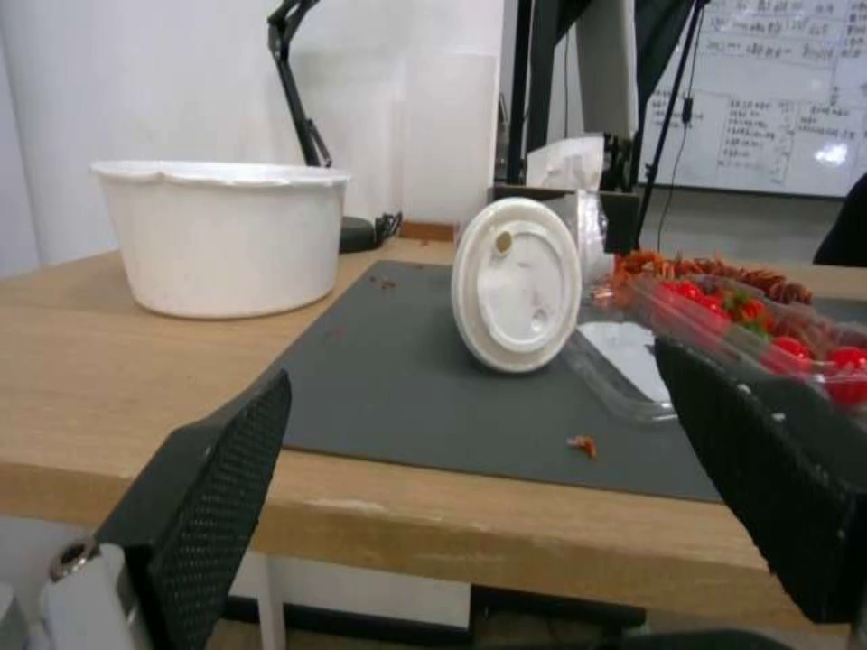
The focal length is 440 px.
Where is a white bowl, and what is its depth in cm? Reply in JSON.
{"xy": [224, 240], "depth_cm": 35.0}
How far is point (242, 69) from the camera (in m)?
0.783
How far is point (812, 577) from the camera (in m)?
0.073
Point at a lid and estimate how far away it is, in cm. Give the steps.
Pixel: (516, 273)
Edge pixels: (452, 285), (580, 285)
Size in the image = 580 − 452 = 128 px
True size ≈ 8.7 cm
Distance = focal length × true size / size in the image = 440 × 8.7 / 128 = 29.9 cm
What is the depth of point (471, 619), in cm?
105.3
